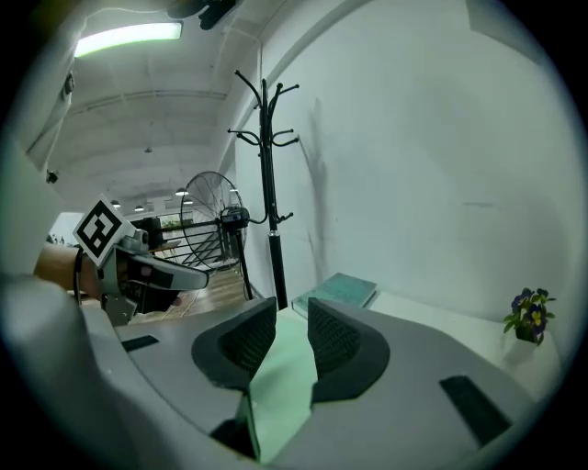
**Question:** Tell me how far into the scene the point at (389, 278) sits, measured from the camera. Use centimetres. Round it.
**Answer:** The depth is 41 centimetres.

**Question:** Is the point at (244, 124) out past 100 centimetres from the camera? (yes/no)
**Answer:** yes

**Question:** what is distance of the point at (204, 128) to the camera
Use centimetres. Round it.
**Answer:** About 267 centimetres from the camera.

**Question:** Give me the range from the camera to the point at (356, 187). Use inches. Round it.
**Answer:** The camera is 19 inches from the point at (356, 187).

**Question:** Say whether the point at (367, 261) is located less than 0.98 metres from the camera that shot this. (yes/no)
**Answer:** yes

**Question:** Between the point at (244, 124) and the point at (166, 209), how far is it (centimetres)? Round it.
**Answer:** Best guess: 548 centimetres.

